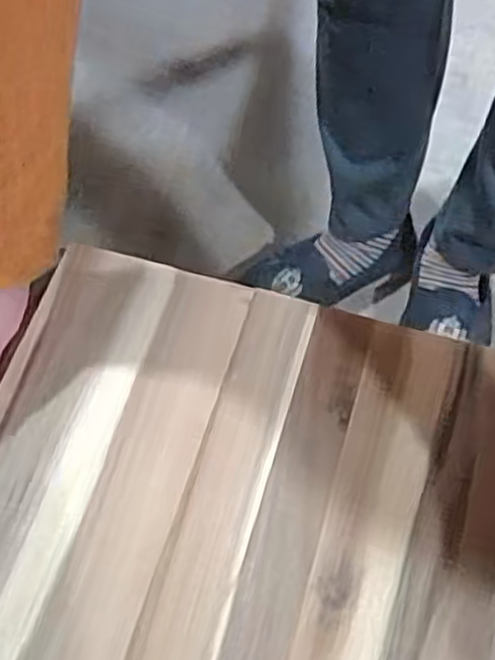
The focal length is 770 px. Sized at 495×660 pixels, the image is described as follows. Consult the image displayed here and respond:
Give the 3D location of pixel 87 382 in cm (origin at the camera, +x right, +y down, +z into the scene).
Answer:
(-11.4, 3.7, 54.8)

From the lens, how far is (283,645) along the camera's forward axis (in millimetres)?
470

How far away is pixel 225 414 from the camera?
53.8 centimetres

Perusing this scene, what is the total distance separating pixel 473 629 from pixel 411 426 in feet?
0.428

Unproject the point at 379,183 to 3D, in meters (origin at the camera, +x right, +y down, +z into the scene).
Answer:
(0.129, -0.145, 0.748)

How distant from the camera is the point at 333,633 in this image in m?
0.472

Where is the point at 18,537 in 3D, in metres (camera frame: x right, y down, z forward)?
(-0.146, 0.132, 0.497)

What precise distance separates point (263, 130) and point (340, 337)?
0.528m

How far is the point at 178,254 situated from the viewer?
895mm

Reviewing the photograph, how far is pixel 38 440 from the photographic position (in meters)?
0.529

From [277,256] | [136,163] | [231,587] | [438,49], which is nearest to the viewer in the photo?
[231,587]

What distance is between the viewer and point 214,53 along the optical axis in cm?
106.9

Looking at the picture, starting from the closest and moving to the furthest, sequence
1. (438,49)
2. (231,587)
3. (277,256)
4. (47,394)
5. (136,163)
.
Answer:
(231,587)
(47,394)
(438,49)
(277,256)
(136,163)

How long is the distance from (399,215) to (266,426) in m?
0.346

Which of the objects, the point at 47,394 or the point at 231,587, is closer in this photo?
the point at 231,587

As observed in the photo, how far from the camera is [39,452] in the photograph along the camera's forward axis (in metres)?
0.525

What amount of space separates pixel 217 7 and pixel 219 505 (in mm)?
804

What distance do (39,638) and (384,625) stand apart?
0.684 feet

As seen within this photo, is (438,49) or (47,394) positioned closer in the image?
(47,394)

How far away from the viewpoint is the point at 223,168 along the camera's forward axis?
3.124ft

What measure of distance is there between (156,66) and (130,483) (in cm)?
70.0

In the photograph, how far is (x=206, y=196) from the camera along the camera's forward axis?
0.932 metres

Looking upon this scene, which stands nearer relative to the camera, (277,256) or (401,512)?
(401,512)
